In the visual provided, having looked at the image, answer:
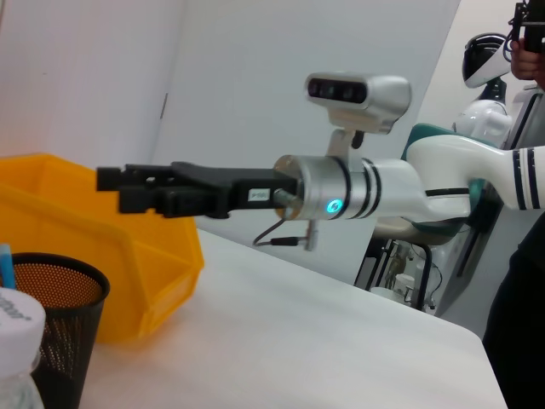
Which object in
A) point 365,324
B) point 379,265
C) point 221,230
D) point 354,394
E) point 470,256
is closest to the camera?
point 354,394

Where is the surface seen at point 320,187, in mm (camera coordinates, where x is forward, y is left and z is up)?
(457, -48, 17)

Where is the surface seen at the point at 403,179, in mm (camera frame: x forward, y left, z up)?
(505, -133, 26)

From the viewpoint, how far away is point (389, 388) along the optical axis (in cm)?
56.8

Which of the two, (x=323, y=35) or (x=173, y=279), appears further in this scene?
(x=323, y=35)

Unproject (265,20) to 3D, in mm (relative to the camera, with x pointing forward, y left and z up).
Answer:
(816, 2, 292)

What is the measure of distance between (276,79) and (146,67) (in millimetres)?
202

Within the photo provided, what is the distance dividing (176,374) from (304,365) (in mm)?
149

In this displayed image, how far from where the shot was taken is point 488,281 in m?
1.99

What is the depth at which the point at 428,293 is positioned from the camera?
1.86 metres

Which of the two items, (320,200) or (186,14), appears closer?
(320,200)

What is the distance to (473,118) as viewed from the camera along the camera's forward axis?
1.93 meters

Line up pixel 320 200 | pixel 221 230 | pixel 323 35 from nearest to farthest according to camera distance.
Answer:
1. pixel 320 200
2. pixel 323 35
3. pixel 221 230

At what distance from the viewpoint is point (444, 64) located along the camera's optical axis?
2296 mm

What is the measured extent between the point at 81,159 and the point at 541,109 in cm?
180.0

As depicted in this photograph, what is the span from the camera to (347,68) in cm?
81.1

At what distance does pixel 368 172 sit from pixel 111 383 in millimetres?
292

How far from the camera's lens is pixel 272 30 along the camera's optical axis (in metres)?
0.82

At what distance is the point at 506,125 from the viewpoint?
183.2 centimetres

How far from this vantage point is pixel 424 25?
2.545 ft

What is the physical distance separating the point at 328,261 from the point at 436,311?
1.34 m

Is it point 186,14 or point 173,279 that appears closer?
point 173,279

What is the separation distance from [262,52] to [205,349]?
49.5 centimetres
